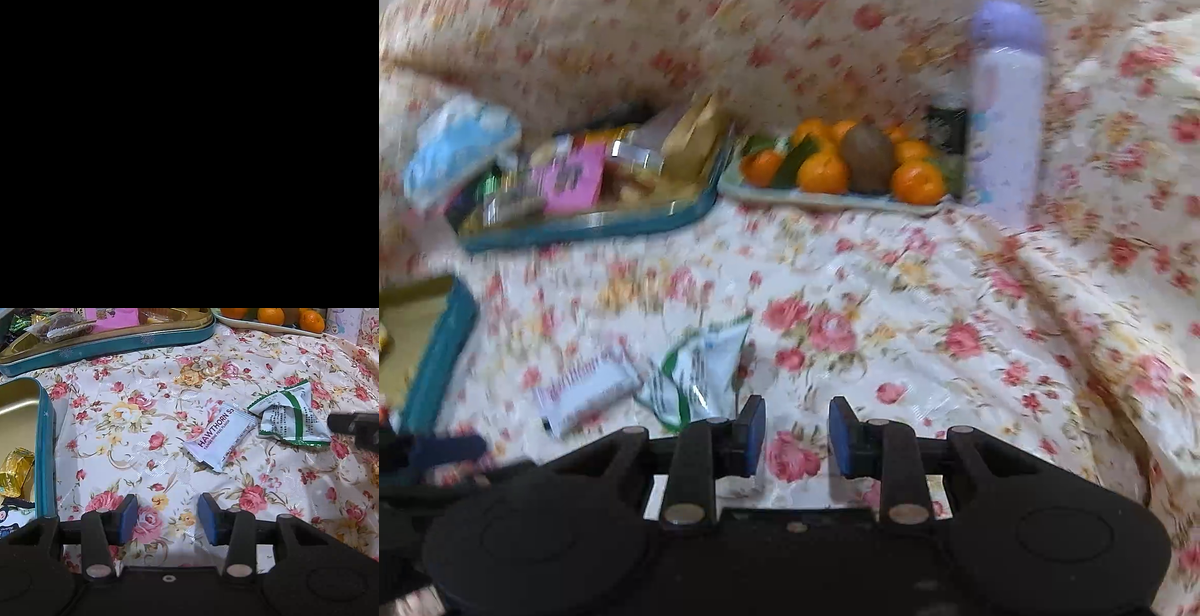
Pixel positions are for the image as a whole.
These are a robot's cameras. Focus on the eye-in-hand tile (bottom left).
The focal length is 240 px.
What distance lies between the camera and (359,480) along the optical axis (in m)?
0.179

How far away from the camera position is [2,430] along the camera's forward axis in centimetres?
18.7

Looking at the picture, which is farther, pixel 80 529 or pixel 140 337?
pixel 140 337

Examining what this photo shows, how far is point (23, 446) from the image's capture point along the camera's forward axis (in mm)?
180

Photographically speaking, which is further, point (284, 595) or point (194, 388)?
point (194, 388)

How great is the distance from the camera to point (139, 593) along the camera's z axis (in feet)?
0.179

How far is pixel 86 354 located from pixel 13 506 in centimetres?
19.2

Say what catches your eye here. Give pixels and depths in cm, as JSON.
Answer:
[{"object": "teal tin", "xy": [45, 441], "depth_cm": 15.9}, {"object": "crumpled green-and-white packet", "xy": [290, 414], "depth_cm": 18.5}, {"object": "white Hawthorn snack packet", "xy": [219, 437], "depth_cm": 18.3}]

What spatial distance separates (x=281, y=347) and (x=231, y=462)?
0.629ft

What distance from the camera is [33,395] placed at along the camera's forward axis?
0.651ft

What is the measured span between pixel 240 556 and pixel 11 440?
0.730 feet

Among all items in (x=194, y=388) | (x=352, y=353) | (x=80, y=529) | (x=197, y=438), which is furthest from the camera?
(x=352, y=353)

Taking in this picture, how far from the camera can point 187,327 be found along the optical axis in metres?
0.251

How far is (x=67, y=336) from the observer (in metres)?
0.217

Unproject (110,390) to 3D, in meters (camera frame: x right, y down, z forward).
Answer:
(-0.079, -0.072, 0.222)

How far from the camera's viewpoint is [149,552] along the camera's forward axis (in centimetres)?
14.8

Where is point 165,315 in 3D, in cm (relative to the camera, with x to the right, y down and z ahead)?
(-2.8, -18.3, 25.7)

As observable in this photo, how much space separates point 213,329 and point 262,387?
108 millimetres
